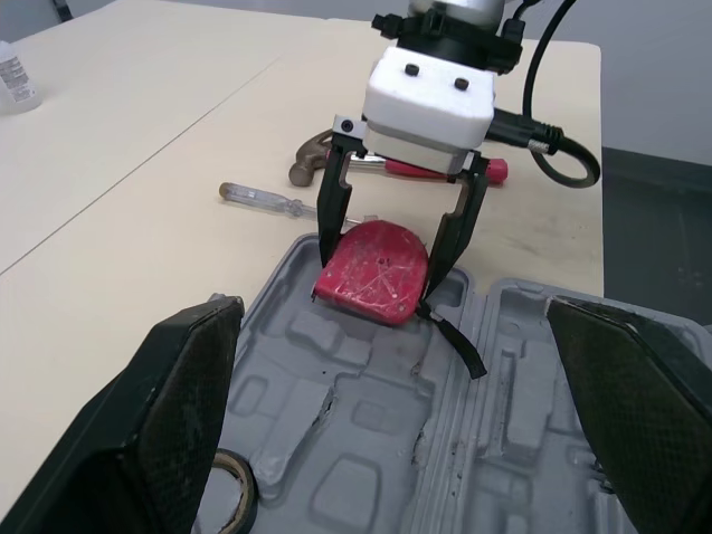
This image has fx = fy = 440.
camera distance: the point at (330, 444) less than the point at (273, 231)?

yes

